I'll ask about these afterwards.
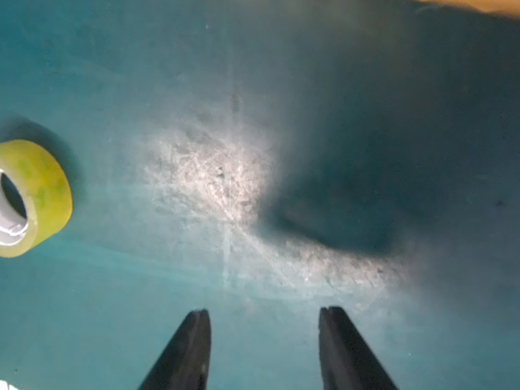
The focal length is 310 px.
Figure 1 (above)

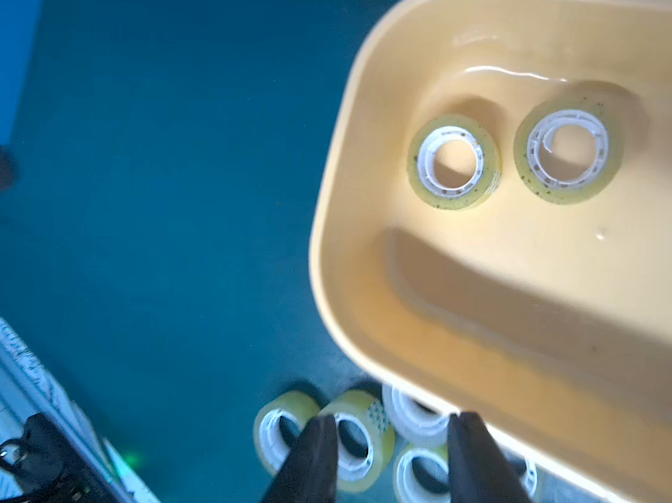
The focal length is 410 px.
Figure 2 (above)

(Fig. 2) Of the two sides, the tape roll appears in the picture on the right.
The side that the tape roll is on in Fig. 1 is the left.
